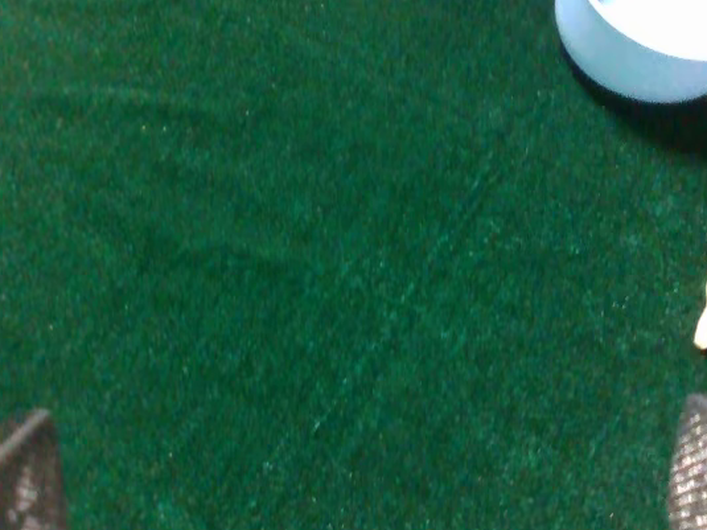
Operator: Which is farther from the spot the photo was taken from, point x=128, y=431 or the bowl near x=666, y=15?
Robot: The bowl near x=666, y=15 lies farther out.
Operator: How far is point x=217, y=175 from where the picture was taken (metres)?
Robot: 0.403 metres from the camera.
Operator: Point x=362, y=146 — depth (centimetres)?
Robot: Around 41.4 centimetres.
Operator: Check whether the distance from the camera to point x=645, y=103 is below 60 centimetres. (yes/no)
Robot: Yes
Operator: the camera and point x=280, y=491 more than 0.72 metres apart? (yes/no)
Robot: No
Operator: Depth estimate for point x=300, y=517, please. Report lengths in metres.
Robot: Looks like 0.351 metres.
